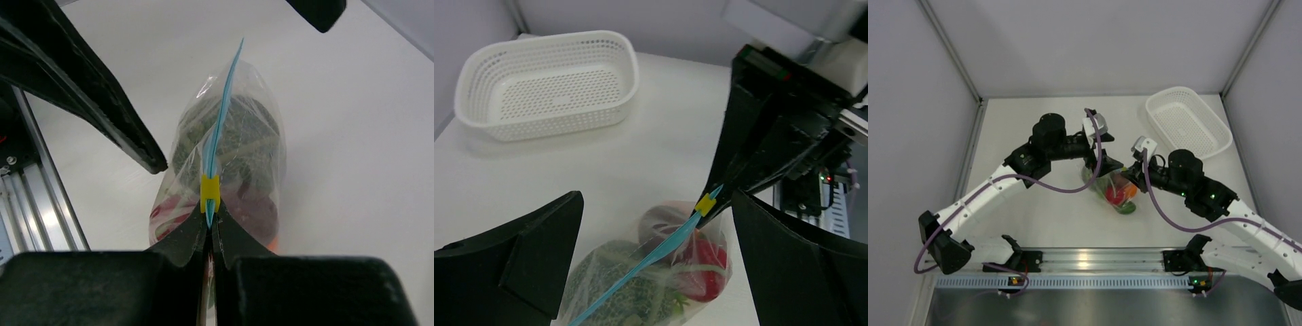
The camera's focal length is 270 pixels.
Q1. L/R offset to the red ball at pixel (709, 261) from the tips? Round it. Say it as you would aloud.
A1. Five centimetres right

